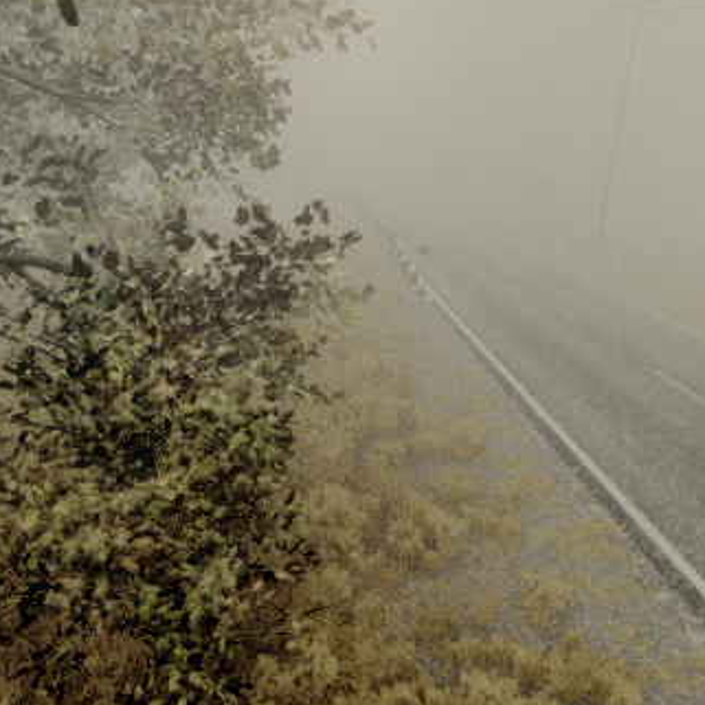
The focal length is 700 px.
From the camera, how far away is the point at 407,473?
35.7ft

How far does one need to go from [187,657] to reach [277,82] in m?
7.96

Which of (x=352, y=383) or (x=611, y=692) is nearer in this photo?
(x=611, y=692)

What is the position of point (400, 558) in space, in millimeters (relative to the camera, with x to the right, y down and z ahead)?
(600, 2491, 8142)

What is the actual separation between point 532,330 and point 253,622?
1433cm

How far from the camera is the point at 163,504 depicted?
548 cm

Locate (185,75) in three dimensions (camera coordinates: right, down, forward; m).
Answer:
(-2.07, -3.45, 9.82)

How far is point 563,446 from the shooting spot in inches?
465

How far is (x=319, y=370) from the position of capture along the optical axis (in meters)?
15.5

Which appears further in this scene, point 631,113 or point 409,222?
point 631,113

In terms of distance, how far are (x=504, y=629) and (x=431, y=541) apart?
1886 millimetres

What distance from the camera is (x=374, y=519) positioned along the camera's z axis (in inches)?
364

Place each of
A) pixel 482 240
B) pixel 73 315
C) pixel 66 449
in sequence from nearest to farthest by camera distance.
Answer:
1. pixel 66 449
2. pixel 73 315
3. pixel 482 240

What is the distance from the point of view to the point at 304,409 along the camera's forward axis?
44.4 ft

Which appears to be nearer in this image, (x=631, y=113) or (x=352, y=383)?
(x=352, y=383)

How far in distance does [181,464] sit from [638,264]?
33.8 meters

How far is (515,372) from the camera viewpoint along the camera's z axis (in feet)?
52.0

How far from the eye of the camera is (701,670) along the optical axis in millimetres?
6485

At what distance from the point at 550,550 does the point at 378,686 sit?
11.2ft

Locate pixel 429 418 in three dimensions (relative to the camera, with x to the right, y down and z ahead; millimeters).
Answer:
(1434, 1234, 12575)

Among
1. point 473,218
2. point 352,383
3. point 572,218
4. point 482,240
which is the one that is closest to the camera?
point 352,383

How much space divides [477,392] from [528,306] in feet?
28.5
